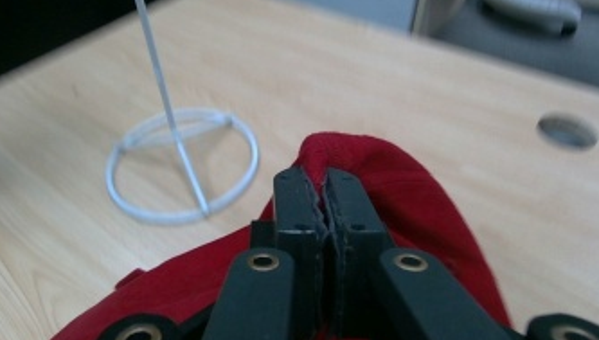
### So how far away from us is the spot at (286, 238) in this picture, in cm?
The spot at (286, 238) sits about 8.0 centimetres away.

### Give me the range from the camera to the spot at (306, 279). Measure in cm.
Somewhere near 8.1 centimetres.

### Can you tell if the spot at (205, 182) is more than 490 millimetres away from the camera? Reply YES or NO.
NO.

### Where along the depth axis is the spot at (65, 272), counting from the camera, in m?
About 0.272 metres from the camera.

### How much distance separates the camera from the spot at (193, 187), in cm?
Looks like 31.3 centimetres.

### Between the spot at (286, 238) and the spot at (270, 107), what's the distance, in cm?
My estimate is 33.5 centimetres.

